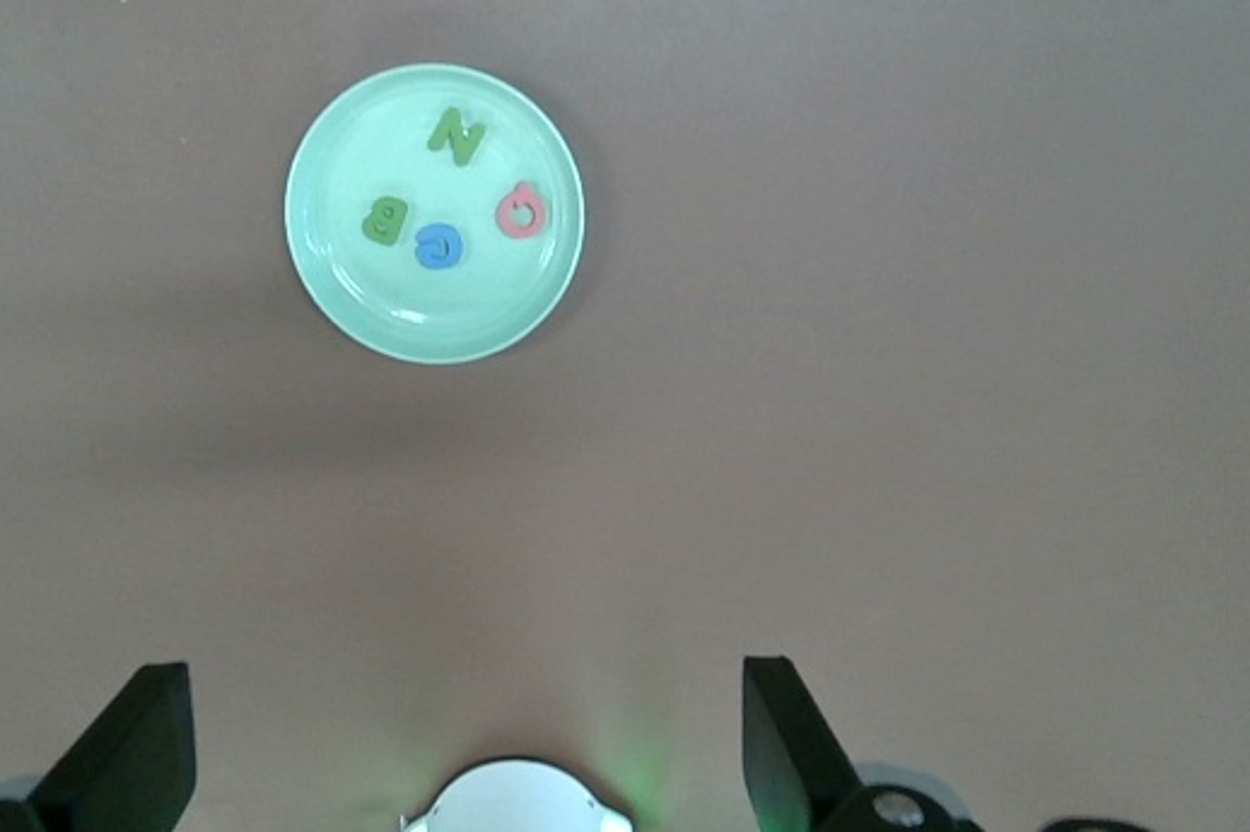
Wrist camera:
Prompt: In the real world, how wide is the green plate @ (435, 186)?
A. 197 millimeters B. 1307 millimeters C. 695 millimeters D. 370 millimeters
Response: A

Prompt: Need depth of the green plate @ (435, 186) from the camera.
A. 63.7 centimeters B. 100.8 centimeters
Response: A

